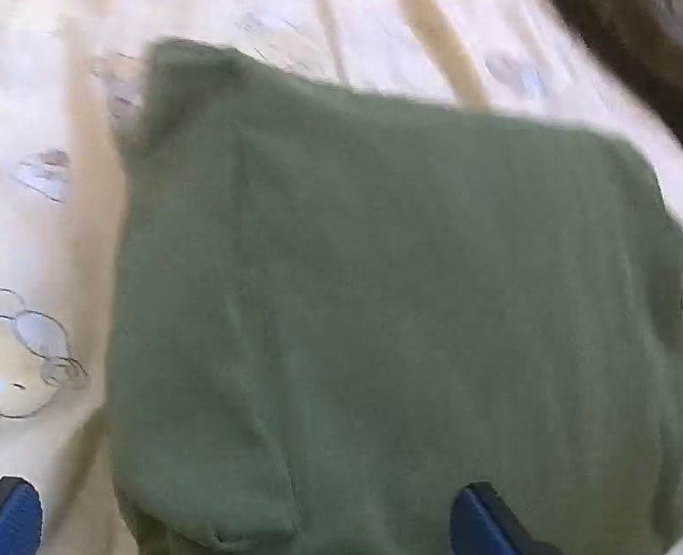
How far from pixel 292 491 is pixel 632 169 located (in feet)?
0.88

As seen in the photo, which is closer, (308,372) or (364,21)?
(308,372)

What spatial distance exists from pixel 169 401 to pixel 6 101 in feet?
0.62

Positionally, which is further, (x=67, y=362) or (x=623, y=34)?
(x=623, y=34)

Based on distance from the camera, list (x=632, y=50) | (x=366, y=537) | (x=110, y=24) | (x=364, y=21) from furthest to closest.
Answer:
(x=632, y=50), (x=364, y=21), (x=110, y=24), (x=366, y=537)

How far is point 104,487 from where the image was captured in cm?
17.4

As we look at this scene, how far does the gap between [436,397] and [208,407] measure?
8.3 cm

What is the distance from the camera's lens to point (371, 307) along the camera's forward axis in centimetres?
19.7

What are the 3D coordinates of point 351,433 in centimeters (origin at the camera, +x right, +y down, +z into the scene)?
(0.4, 5.2, 17.6)

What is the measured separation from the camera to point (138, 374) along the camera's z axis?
16.1 centimetres

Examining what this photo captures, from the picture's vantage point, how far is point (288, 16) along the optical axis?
0.35 m

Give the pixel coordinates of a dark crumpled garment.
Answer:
(658, 33)

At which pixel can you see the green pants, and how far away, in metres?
[398, 337], 0.196 metres

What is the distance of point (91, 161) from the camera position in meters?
0.23

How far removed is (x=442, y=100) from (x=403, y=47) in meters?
0.06

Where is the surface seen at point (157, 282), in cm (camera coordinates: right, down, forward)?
(-6.3, 0.1, 17.7)

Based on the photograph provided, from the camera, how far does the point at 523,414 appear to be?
0.20 meters

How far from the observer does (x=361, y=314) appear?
19.5 cm

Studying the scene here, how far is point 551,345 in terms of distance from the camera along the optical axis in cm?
21.7
